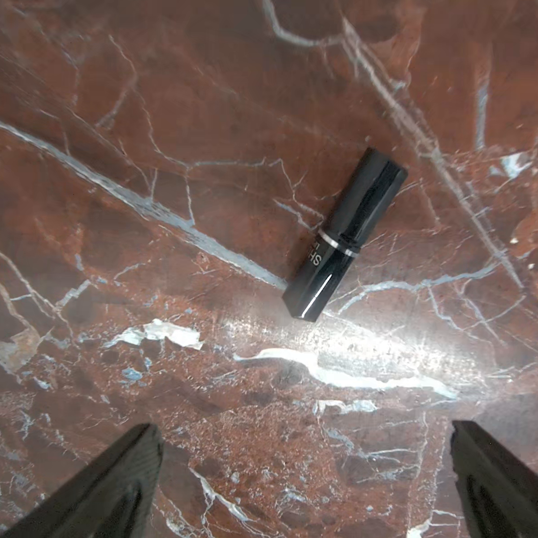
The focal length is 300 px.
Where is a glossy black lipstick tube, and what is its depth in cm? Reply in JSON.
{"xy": [345, 235], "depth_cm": 12.6}
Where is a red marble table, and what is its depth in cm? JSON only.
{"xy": [62, 140], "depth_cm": 13.7}
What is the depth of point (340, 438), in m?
0.181
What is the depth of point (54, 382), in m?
0.177
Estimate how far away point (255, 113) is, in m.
0.131
